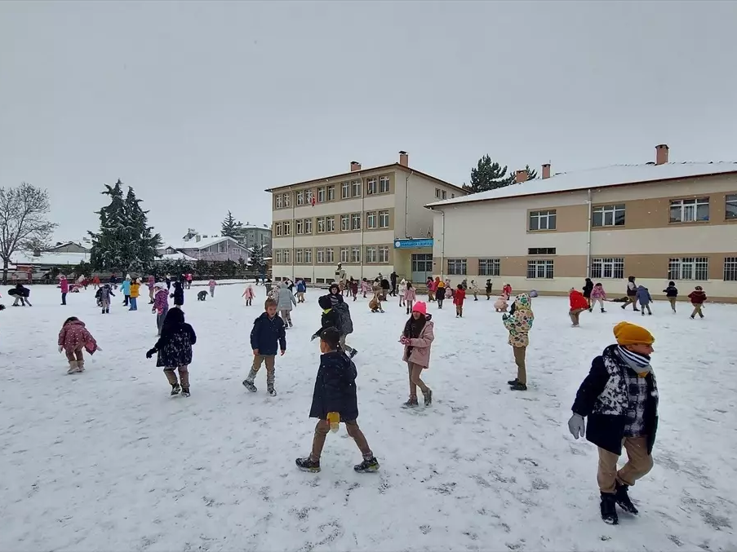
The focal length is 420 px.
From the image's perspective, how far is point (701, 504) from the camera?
4.50m

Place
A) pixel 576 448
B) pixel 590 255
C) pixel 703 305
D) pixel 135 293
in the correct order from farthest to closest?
pixel 590 255
pixel 703 305
pixel 135 293
pixel 576 448

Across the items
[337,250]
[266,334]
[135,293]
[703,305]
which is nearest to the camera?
[266,334]

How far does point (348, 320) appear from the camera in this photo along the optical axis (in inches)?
384

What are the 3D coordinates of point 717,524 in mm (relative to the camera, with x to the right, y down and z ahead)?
(3309, 2365, 4163)

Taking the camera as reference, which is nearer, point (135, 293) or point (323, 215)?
point (135, 293)

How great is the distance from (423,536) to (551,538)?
44.7 inches

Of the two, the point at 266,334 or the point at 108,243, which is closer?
the point at 266,334

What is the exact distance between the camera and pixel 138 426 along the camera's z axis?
5.96 meters

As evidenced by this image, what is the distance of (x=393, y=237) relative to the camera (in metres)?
38.8

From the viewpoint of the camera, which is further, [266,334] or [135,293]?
[135,293]

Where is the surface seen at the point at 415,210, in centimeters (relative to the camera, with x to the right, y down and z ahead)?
(436, -627, 4037)

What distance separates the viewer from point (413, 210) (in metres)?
40.2

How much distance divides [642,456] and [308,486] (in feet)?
10.6

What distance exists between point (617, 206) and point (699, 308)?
13.7 m

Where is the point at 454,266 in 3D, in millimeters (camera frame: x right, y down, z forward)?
(7085, -838, 35477)

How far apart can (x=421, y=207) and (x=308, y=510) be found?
38470 mm

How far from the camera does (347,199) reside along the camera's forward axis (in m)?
42.4

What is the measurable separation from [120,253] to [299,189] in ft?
69.8

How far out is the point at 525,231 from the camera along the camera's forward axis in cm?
3207

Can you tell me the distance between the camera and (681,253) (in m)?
27.0

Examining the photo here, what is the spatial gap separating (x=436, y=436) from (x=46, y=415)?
6005mm

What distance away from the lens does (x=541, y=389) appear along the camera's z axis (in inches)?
313
